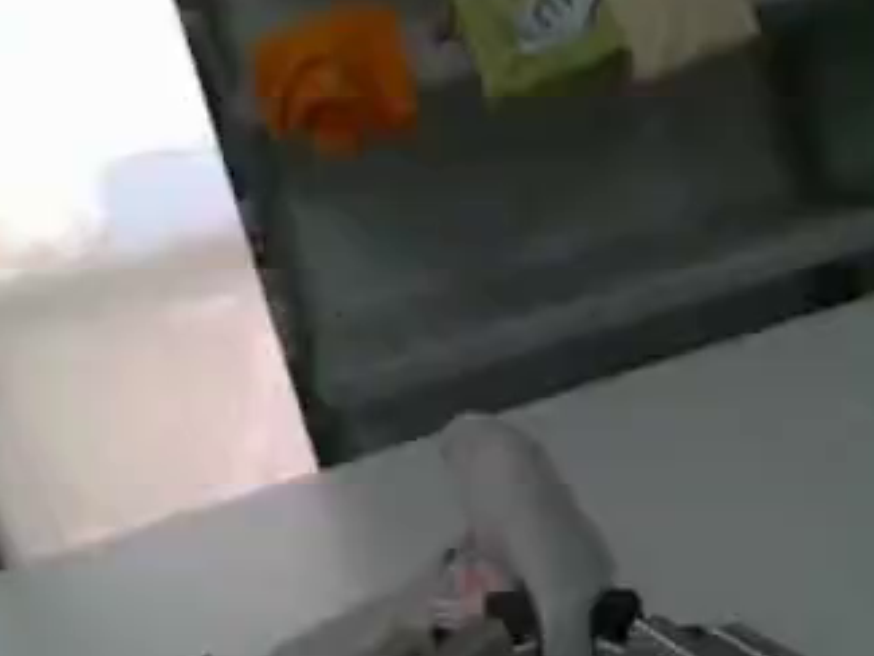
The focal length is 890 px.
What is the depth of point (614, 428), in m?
0.549
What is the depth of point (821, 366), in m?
0.565
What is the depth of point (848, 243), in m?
1.244
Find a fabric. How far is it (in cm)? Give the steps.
Pixel: (536, 28)
Opposite edges: (472, 51), (610, 14)
Span in pixels = √((610 − 472)² + (51 − 14)²) = 143 px
True span ≈ 18.0 cm
Depth = focal length × true span ÷ span in pixels = 890 × 18.0 ÷ 143 = 112.0 cm
